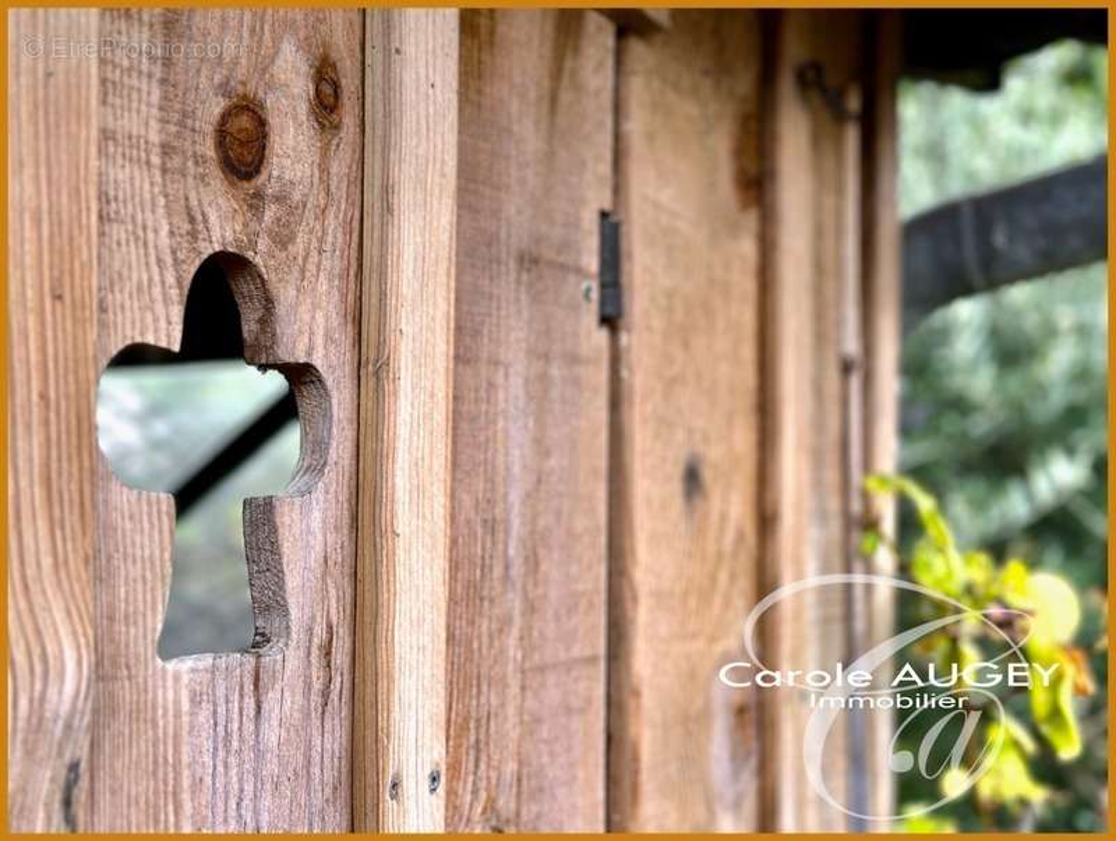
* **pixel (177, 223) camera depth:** 89.4 cm
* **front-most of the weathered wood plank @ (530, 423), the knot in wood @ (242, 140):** the knot in wood
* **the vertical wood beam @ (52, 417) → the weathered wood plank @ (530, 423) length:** 34.9 cm
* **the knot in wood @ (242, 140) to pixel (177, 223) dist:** 5.9 cm
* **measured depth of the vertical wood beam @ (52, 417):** 83.2 cm
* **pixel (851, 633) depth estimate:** 150.3 cm
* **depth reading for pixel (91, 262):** 84.4 cm
